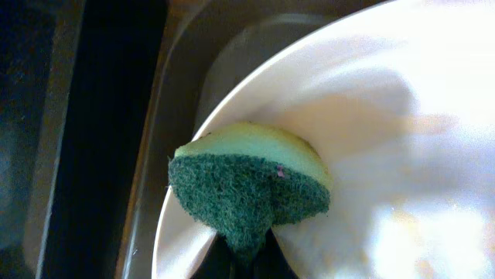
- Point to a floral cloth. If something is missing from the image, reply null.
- null
